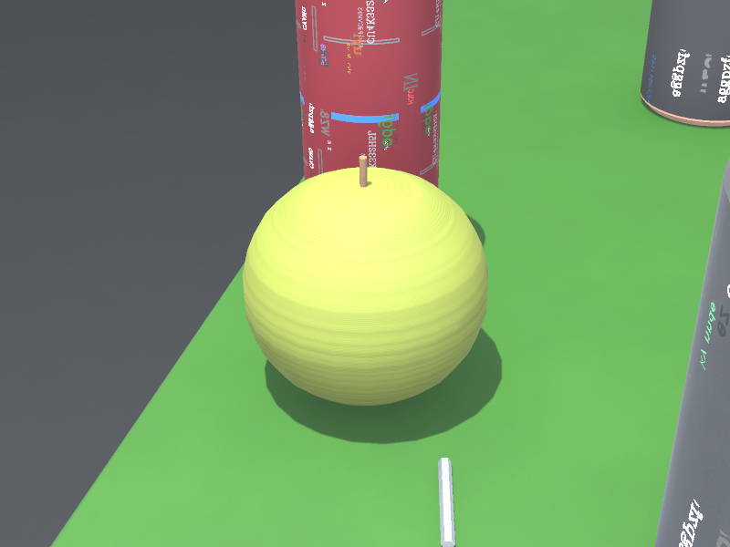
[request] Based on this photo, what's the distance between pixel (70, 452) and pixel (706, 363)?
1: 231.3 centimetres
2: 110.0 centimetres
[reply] 2
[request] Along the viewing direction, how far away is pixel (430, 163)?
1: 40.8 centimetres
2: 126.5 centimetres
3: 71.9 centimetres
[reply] 1
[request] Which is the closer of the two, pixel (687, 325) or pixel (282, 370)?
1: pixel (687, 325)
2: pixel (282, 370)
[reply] 2
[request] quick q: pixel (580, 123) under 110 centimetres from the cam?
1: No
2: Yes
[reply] 2
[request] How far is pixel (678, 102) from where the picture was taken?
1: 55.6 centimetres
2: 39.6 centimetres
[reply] 1
